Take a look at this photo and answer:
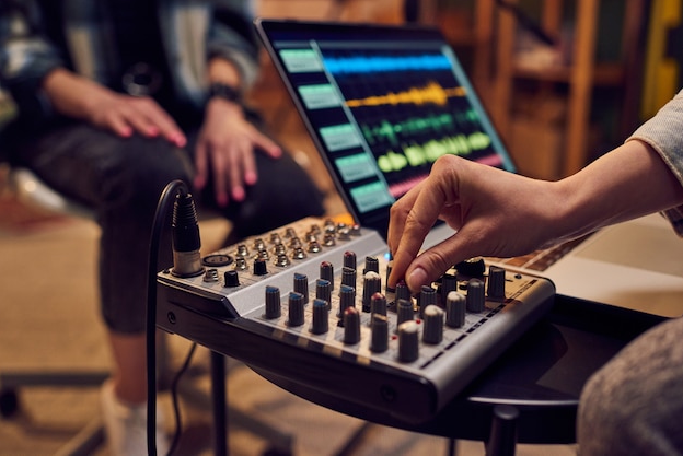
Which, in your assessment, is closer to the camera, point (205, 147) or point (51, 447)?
point (205, 147)

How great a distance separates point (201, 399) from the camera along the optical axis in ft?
4.16

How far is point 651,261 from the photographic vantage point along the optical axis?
0.67m

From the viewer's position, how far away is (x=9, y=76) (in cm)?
106

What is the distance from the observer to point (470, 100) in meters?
0.96

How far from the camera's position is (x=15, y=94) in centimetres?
105

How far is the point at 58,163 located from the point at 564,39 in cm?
222

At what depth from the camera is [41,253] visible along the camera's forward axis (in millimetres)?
2291

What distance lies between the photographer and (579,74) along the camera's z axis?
2.41 m

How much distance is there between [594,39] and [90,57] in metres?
1.91

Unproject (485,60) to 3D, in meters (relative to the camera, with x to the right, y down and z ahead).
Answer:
(0.66, -0.77, 2.97)

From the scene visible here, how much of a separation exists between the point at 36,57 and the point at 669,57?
194cm

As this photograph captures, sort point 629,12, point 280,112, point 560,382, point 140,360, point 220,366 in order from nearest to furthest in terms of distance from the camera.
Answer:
1. point 560,382
2. point 220,366
3. point 140,360
4. point 629,12
5. point 280,112

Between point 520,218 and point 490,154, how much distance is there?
435 mm

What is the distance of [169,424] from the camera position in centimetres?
132

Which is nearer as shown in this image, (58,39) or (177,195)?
(177,195)

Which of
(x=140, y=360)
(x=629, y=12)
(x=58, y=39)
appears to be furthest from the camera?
(x=629, y=12)

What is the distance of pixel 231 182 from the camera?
3.34 feet

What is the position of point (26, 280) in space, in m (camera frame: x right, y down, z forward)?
(-1.00, 0.17, 2.05)

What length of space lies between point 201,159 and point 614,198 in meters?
0.68

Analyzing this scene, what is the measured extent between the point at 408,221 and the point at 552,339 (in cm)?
16

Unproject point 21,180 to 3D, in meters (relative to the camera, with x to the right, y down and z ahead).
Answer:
(-0.50, -0.07, 1.01)

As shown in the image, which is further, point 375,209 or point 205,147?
point 205,147
